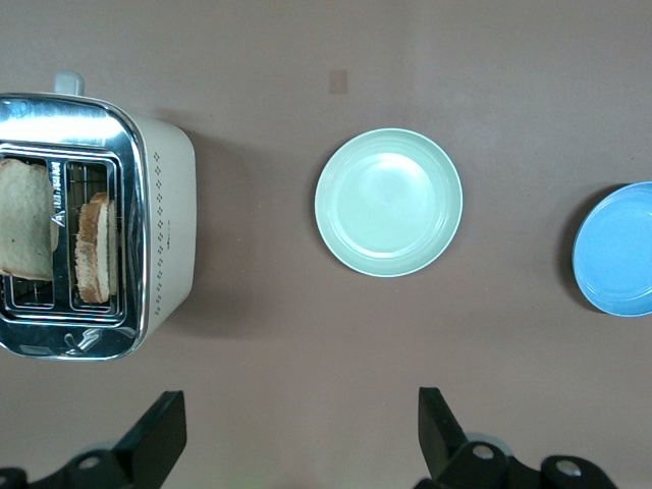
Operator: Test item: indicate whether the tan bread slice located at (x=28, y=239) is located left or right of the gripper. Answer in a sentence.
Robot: To reach the tan bread slice located at (x=28, y=239), the hand has to go left.
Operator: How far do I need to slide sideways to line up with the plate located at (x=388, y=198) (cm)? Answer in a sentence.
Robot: The side-to-side move that centers the gripper on the plate located at (x=388, y=198) is 9.1 cm to the right.
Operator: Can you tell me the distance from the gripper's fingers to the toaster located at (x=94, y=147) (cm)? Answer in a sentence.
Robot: Measured at the fingertips, my distance to the toaster located at (x=94, y=147) is 30.6 cm.
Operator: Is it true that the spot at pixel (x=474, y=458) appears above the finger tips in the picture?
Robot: No.
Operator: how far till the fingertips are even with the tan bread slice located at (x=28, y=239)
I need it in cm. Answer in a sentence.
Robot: The forward distance from the fingertips along the gripper's pointing direction to the tan bread slice located at (x=28, y=239) is 19.5 cm.
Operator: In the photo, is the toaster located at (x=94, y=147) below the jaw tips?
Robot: No.
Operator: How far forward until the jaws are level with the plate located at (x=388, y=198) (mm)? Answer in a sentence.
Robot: Along the gripper's pointing direction, the plate located at (x=388, y=198) lies ahead of the fingertips by 387 mm.
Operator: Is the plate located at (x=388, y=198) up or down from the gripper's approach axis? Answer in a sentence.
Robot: For pointing at the plate located at (x=388, y=198), the required vertical shift in the end effector's frame is up.
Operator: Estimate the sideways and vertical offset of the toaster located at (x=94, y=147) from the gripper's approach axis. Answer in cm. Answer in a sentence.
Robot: To line the gripper up with the toaster located at (x=94, y=147) in its own frame, it should move 19.6 cm to the left and 13.5 cm up.
